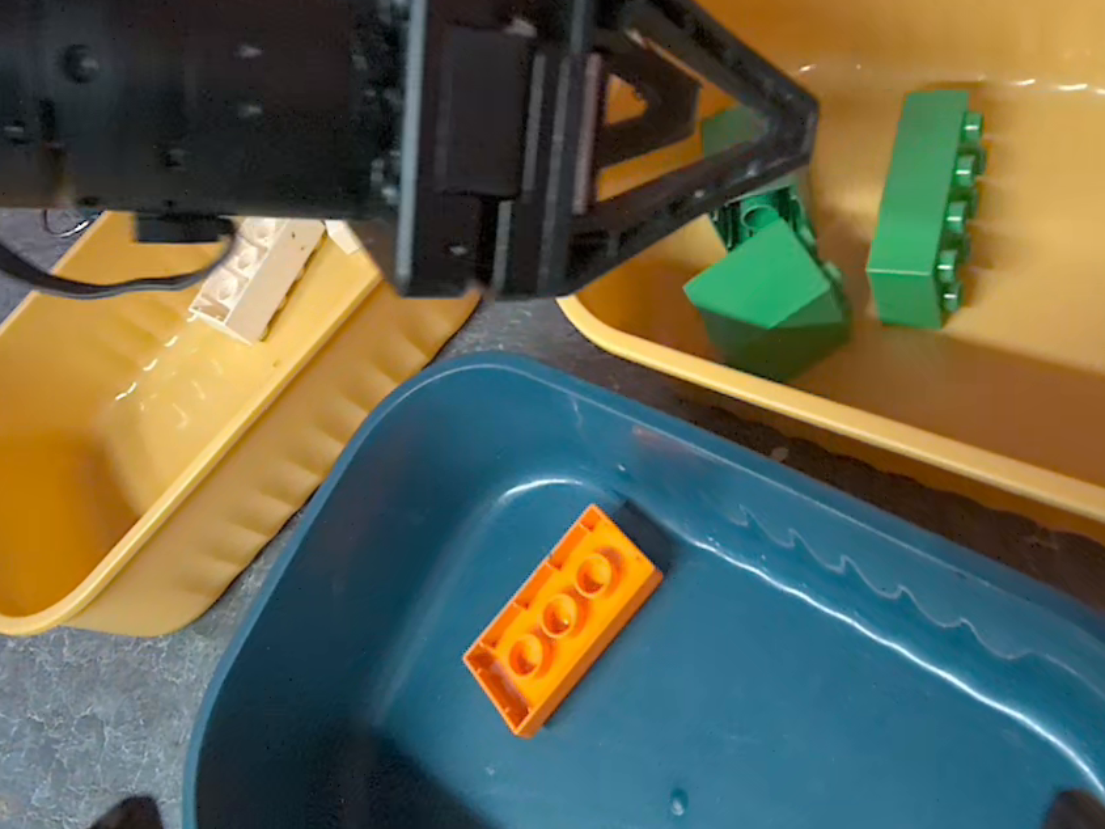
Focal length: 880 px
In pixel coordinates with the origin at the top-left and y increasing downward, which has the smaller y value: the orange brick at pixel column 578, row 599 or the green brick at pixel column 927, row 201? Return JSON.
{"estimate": "the green brick"}
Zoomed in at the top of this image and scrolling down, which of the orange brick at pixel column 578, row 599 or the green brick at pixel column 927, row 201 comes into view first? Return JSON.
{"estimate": "the green brick"}
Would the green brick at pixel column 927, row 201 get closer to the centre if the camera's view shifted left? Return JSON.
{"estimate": "no"}
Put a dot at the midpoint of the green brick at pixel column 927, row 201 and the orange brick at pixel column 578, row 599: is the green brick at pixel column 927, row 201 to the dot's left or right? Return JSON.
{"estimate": "right"}
